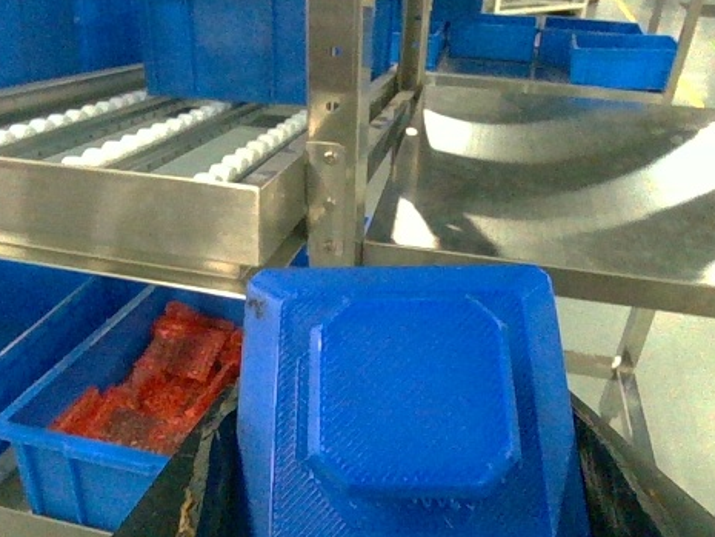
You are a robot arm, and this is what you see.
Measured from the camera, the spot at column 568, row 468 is 76 mm away.
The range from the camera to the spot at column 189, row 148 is 820 mm.
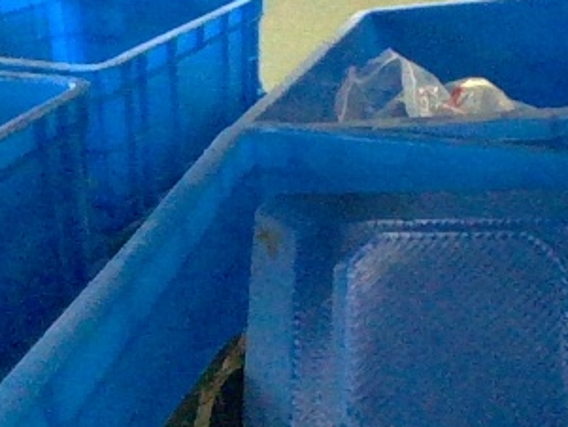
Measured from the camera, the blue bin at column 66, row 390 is 300 mm away.
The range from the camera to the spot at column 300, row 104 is 678 mm.
